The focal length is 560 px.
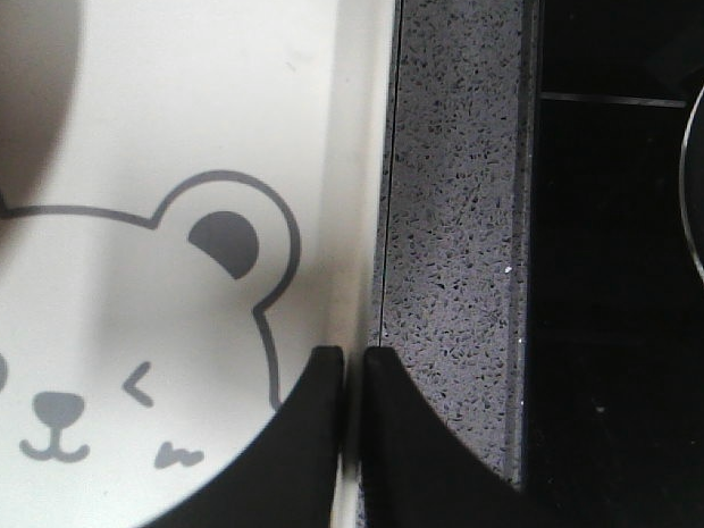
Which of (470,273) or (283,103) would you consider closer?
(283,103)

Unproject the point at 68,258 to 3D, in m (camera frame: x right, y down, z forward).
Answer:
(-0.068, -0.001, 0.136)

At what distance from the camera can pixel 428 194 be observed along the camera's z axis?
241mm

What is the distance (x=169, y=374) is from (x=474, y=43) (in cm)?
19.3

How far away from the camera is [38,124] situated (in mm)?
136

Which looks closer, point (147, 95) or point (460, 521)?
point (460, 521)

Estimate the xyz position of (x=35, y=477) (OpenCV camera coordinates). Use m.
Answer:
(-0.074, 0.050, 0.135)

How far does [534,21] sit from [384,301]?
0.140m

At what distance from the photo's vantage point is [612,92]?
0.240 m

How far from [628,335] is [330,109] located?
162 millimetres

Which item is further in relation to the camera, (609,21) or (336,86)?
(609,21)

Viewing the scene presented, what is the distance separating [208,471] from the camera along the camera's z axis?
0.136 metres

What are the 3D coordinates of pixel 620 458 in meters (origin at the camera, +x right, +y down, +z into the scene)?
(0.106, 0.076, 0.225)

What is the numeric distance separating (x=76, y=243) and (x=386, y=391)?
0.283 feet

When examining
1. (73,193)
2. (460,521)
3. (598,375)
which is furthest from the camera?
(598,375)

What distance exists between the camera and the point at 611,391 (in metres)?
0.228

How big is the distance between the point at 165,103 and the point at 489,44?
0.163m

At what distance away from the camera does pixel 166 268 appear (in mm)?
137

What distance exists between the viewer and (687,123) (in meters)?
0.236

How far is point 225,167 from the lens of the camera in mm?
137

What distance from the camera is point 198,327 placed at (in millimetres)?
136

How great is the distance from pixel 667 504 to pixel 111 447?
0.206m

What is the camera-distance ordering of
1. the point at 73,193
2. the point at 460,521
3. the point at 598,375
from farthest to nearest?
1. the point at 598,375
2. the point at 73,193
3. the point at 460,521
